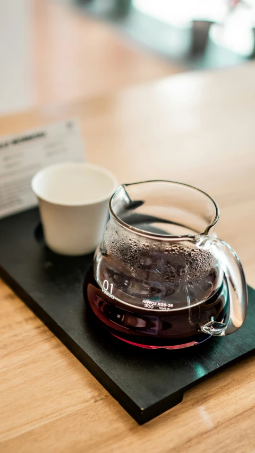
<question>how wide would u say the white ceramic cup is</question>
<answer>3.2 inches</answer>
<question>Measured side to side, is the glass coffee server larger than 3 inches?</question>
<answer>Yes</answer>
<question>Measure the glass carafe handle for me, longest side.</question>
<answer>2.6 inches</answer>
<question>Give the 3D distance separating the white ceramic cup @ (74,205) and the glass coffee server @ (165,270).</question>
<answer>4.7 inches</answer>
<question>Range to the glass carafe handle?</question>
<answer>21.8 inches</answer>
